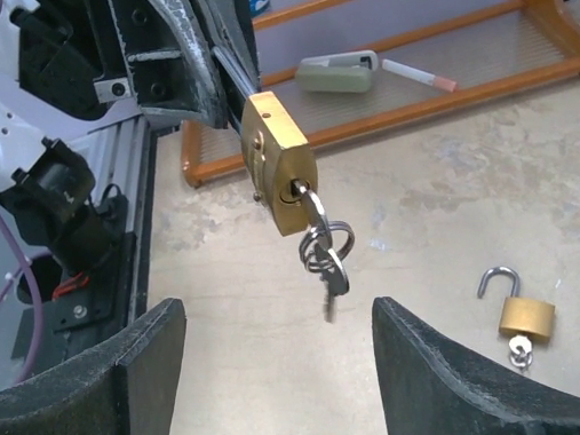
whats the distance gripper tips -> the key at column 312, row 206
Around 3.6 centimetres
